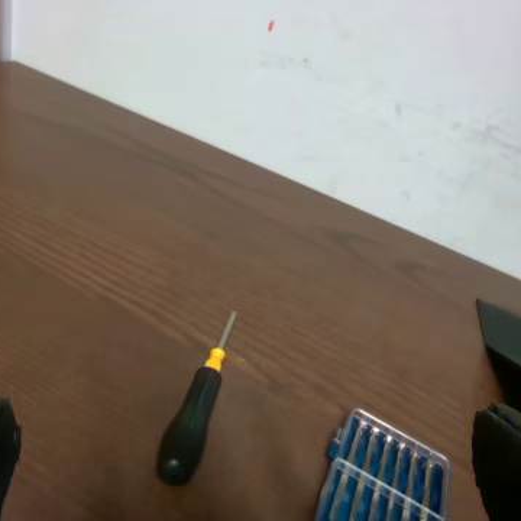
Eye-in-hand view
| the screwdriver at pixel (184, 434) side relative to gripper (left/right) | Left |
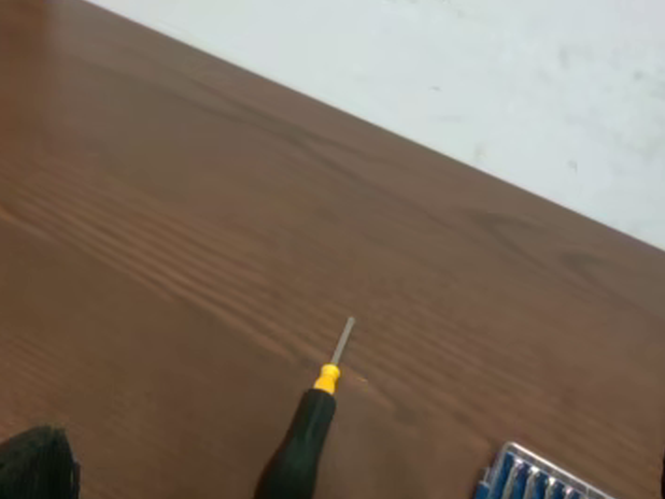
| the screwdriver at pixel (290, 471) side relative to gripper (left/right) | Left |
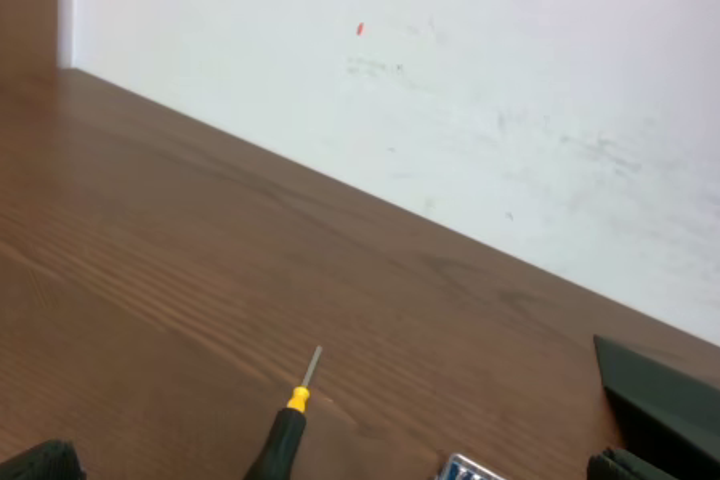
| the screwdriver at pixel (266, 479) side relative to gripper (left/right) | Left |
